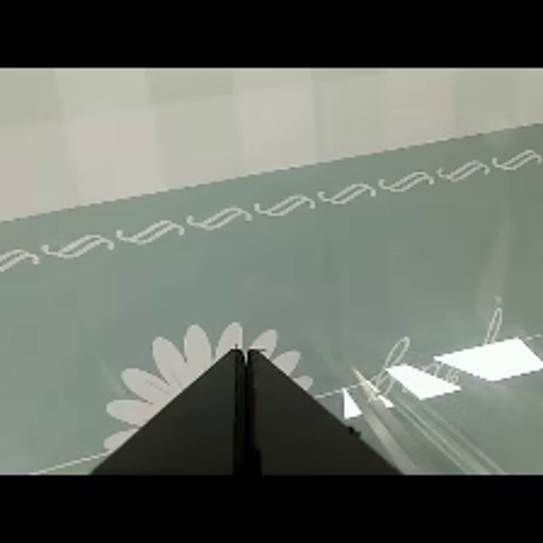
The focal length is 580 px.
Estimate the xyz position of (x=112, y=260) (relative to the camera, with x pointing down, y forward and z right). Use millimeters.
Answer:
(-10, 286, -69)

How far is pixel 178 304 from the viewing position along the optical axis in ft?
0.992

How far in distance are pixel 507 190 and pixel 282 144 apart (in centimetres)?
14.2

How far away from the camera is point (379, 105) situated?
30.2 centimetres

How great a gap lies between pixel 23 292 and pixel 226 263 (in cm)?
10.1

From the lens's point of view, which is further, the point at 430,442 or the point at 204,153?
the point at 430,442

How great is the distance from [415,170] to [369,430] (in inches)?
6.27

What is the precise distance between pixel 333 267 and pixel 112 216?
12.2cm

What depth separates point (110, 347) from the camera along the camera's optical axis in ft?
0.979

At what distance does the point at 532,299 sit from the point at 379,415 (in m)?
0.122

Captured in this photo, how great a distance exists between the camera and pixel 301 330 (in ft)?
1.074

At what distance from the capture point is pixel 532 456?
0.404 metres

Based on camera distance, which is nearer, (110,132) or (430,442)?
(110,132)

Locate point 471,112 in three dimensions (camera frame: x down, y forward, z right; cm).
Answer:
(-9.2, 31.8, 11.9)

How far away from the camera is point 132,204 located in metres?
0.281

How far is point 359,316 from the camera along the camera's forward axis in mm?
335

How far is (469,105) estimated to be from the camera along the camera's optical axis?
317 millimetres

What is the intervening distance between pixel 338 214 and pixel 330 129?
0.045 meters

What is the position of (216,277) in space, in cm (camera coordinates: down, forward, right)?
(-0.2, 30.4, -1.9)

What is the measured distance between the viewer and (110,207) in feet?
0.915
